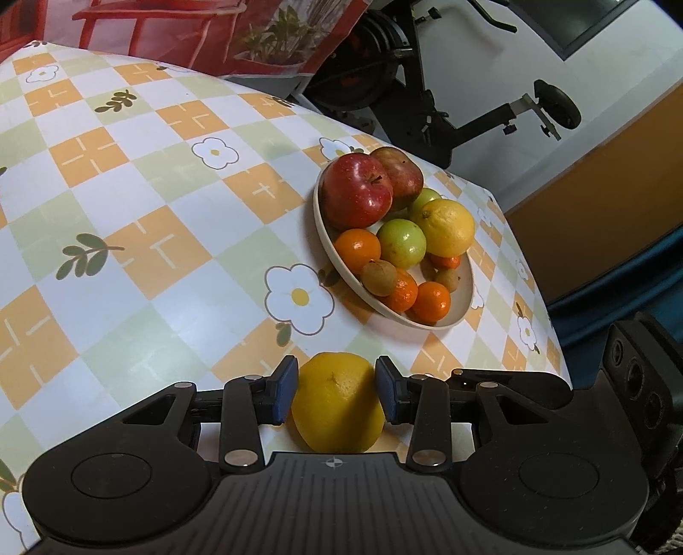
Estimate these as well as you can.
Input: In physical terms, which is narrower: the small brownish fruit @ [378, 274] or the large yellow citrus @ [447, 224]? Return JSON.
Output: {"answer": "small brownish fruit"}
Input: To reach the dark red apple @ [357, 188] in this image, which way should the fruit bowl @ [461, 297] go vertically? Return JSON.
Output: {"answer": "up"}
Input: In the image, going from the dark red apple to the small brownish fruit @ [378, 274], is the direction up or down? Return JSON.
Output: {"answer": "down"}
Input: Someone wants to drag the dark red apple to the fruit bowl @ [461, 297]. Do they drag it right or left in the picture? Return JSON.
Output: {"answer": "right"}
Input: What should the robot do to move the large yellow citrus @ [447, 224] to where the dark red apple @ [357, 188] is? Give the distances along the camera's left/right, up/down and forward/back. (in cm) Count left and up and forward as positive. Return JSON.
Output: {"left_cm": 8.3, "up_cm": 2.1, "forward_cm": -2.9}
